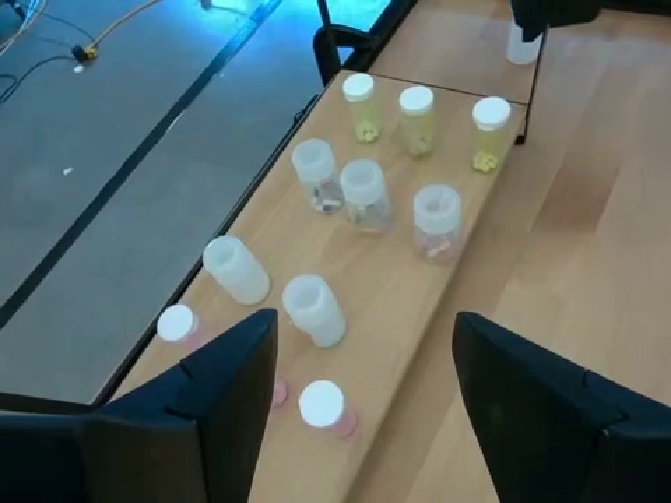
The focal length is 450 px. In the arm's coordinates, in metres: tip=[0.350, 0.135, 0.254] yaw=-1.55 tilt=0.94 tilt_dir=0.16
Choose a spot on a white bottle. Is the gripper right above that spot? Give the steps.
White bottle: at (234, 267)
Going straight down, the gripper lands at: (411, 477)
Gap right in the picture: about -0.110 m
Gap up in the picture: about 0.128 m
Picture right, in the arm's axes = (cos(yaw), sin(yaw)) = (cos(-1.55), sin(-1.55)) = (0.021, -1.000)
Picture up, in the arm's axes = (-sin(yaw), cos(yaw)) = (1.000, 0.021)
Move = gap right * picture right + gap up * picture up = -0.110 * (0.021, -1.000) + 0.128 * (1.000, 0.021) = (0.126, 0.113) m
New position = tip + move = (0.350, 0.135) + (0.126, 0.113) = (0.476, 0.248) m
Length of the move = sqrt(0.126^2 + 0.113^2) = 0.169 m
Lined up (within 0.02 m)? 0.169 >= 0.02, so no
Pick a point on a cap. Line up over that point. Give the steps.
Cap: at (320, 400)
Going straight down, the gripper lands at: (411, 477)
Gap right in the picture: about -0.045 m
Gap up in the picture: about 0.029 m
Picture right, in the arm's axes = (cos(yaw), sin(yaw)) = (cos(-1.55), sin(-1.55)) = (0.021, -1.000)
Picture up, in the arm's axes = (-sin(yaw), cos(yaw)) = (1.000, 0.021)
Move = gap right * picture right + gap up * picture up = -0.045 * (0.021, -1.000) + 0.029 * (1.000, 0.021) = (0.028, 0.046) m
New position = tip + move = (0.350, 0.135) + (0.028, 0.046) = (0.378, 0.181) m
Length of the move = sqrt(0.028^2 + 0.046^2) = 0.054 m
Lined up already (within 0.02 m)? 0.054 >= 0.02, so no
